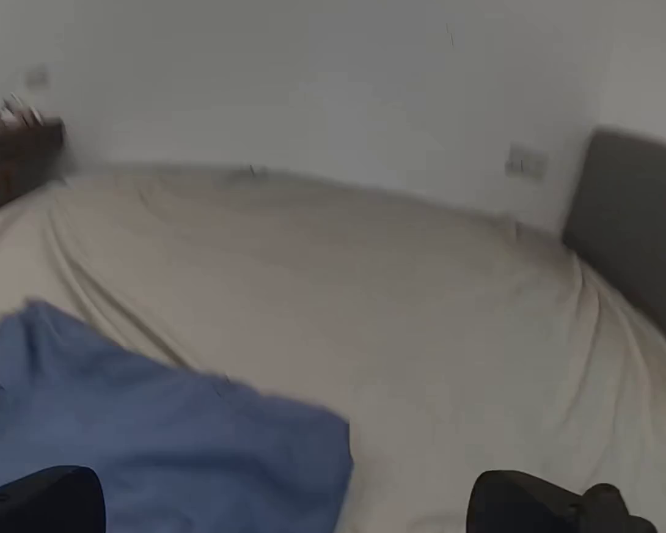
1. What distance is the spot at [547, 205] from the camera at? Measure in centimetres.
127.8
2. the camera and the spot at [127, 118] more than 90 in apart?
no
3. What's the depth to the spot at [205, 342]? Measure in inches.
16.0
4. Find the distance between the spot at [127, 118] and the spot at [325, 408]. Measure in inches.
58.4
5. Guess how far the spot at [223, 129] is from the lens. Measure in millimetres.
1264
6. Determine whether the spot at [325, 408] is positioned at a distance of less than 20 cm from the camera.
no
